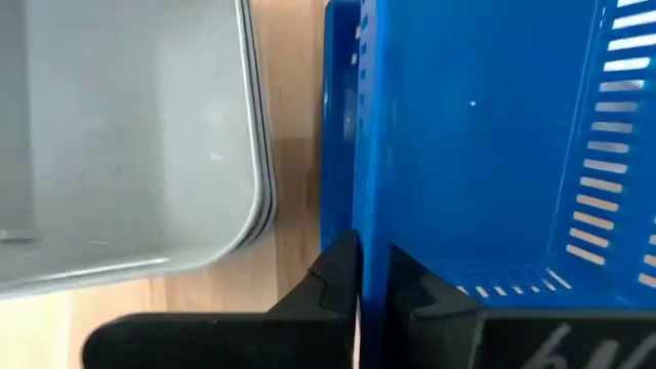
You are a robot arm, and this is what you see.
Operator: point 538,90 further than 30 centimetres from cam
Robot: no
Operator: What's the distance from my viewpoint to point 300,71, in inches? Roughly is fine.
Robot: The range from the camera to point 300,71 is 10 inches.
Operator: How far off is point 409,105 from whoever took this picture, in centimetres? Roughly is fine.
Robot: Relative to the camera, point 409,105 sits at a depth of 17 centimetres.
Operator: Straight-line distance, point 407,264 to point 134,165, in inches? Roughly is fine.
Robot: The distance of point 407,264 from point 134,165 is about 8 inches.
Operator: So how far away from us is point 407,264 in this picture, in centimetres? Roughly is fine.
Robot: The depth of point 407,264 is 8 centimetres.
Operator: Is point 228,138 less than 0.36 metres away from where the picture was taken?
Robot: yes
